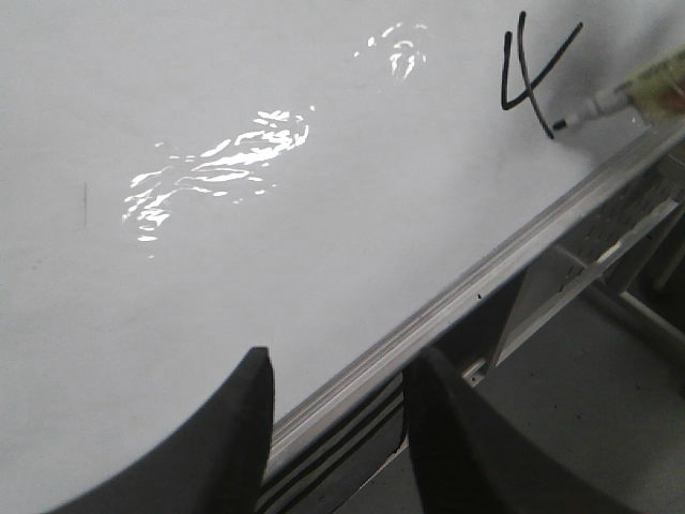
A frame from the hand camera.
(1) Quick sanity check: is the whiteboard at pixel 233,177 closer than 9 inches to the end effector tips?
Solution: Yes
